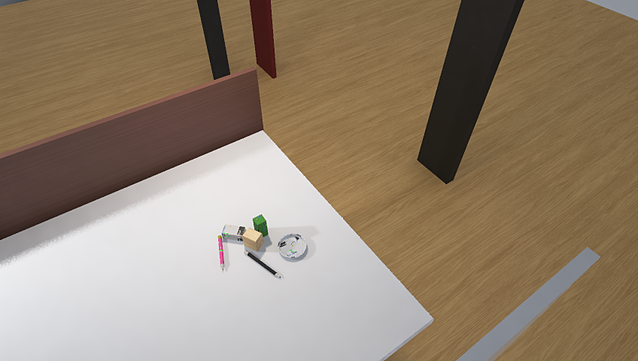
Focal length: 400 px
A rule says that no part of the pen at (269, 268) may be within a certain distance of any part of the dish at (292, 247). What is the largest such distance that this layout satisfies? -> 0.049 m
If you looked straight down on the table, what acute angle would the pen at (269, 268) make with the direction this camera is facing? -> 53°
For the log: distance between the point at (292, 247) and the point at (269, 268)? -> 0.092 m
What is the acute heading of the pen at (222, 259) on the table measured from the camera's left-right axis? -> 76°
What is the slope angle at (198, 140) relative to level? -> 90°
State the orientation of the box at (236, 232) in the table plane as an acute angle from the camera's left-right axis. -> 9°
